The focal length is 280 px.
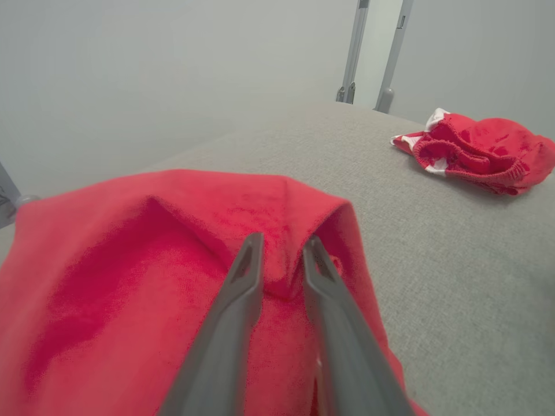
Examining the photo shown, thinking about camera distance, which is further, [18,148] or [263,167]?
[18,148]

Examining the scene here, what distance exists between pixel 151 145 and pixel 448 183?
22.53 inches

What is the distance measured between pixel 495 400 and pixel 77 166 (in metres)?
0.668

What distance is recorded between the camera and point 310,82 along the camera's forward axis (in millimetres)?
889

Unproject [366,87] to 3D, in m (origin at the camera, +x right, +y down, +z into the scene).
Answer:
(0.331, -0.445, 1.049)

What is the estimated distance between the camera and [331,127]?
43.6 cm

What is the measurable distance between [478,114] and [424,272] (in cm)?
83.6

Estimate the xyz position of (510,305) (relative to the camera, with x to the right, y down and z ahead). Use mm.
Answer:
(183, 76, 207)

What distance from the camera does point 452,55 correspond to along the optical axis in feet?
2.649

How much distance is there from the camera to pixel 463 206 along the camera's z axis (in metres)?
0.296

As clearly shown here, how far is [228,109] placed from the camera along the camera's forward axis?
0.726 metres

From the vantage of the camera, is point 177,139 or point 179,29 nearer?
point 179,29

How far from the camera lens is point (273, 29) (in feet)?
2.285

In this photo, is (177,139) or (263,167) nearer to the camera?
(263,167)

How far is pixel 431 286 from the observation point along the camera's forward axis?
210 millimetres

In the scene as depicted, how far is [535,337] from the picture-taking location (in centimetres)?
18.9

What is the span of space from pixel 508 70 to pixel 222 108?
0.765 m
